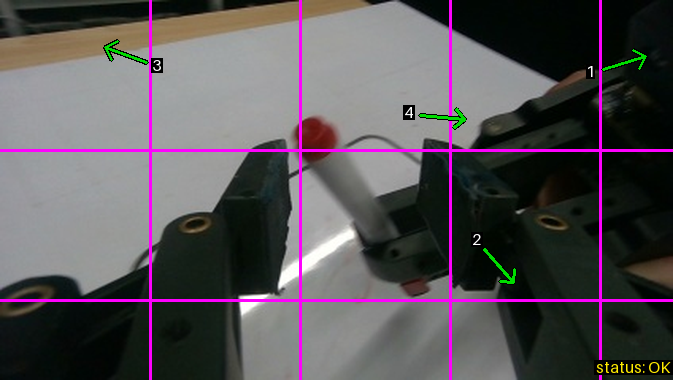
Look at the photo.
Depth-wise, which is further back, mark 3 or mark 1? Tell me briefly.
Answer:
Of mark 3 and mark 1, the more distant from the viewpoint is mark 3.
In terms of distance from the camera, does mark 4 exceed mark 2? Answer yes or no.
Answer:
yes
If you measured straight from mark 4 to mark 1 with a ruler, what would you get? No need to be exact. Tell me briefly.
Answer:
Measured in 3D, the distance from mark 4 to mark 1 is 23 cm.
